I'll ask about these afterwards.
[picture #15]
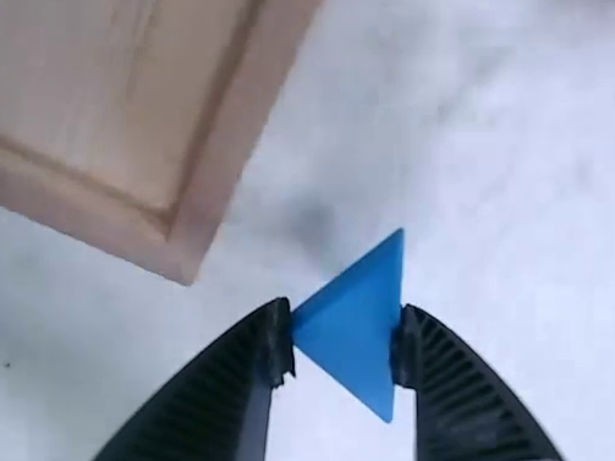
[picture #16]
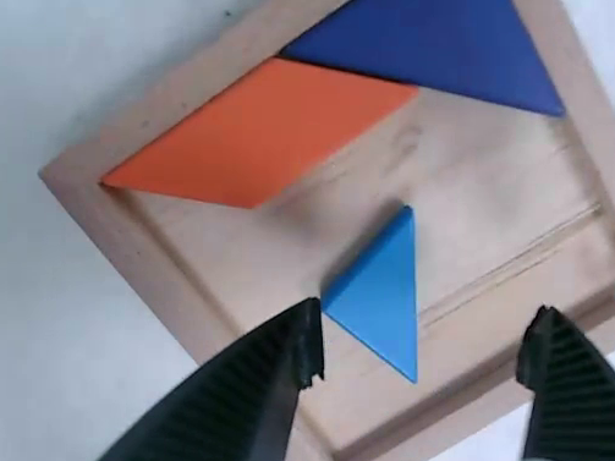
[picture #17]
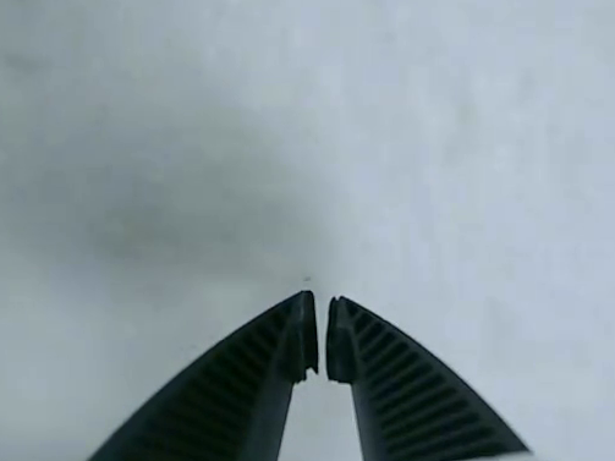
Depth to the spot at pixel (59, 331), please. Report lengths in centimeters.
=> It's about 16.6 centimetres away.
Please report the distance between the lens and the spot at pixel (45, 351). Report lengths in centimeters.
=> 16.8 centimetres or so.
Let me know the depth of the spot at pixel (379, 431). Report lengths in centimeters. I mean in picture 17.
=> The depth is 9.0 centimetres.
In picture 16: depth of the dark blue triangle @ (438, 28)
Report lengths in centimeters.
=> About 12.9 centimetres.
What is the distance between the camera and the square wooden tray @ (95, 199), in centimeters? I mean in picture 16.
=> It's about 13.7 centimetres away.
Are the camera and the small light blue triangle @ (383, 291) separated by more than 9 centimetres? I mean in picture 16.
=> Yes
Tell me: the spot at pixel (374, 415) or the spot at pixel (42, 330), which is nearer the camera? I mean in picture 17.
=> The spot at pixel (374, 415) is in front.
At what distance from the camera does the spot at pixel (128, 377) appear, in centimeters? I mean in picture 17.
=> About 17.2 centimetres.
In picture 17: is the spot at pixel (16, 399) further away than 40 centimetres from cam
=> No
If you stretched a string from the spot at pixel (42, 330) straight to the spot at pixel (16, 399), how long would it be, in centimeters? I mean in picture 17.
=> Roughly 2.6 centimetres.
